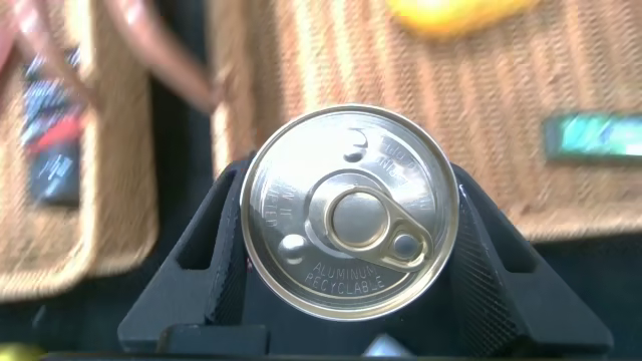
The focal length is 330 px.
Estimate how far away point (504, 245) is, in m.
0.09
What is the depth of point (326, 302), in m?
0.10
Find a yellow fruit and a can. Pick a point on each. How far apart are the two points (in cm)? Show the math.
Yellow fruit: at (447, 15), depth ≈ 20.5 cm
Can: at (349, 213), depth ≈ 10.1 cm
Difference across the image ≈ 13.6 cm
Depth difference = 20.5 - 10.1 = 10.4 cm
Total distance = √(difference across the image² + depth difference²) = √(13.6² + 10.4²) = 17.1 cm
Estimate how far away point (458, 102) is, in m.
0.24
